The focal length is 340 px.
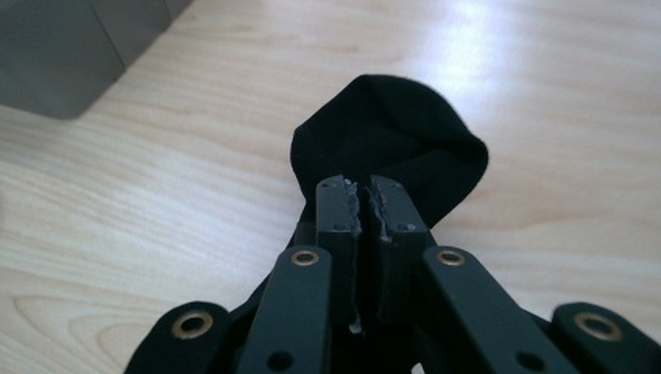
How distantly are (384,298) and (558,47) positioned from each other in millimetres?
272

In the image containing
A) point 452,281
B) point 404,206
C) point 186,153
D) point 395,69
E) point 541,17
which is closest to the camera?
point 452,281

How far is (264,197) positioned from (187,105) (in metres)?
0.09

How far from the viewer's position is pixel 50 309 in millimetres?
153

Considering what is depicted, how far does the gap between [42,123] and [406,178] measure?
0.23 meters

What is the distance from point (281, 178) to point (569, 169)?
167mm

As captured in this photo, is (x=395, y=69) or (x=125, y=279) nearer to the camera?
(x=125, y=279)

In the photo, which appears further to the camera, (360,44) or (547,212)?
(360,44)

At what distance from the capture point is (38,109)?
20.6 centimetres

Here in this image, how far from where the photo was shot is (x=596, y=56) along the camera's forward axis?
250 mm

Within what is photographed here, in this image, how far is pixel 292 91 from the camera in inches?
8.94

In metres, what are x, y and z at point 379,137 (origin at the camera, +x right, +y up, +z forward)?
(0.019, 0.018, 0.126)

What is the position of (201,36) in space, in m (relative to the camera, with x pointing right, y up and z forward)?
(-0.098, 0.115, 0.258)

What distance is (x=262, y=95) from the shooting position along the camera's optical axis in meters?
0.23

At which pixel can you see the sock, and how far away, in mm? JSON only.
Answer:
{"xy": [390, 123], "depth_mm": 128}

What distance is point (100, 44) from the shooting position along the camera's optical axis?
20.9cm

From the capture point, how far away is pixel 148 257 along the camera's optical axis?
0.17 metres

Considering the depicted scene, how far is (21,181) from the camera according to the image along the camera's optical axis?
7.42 inches
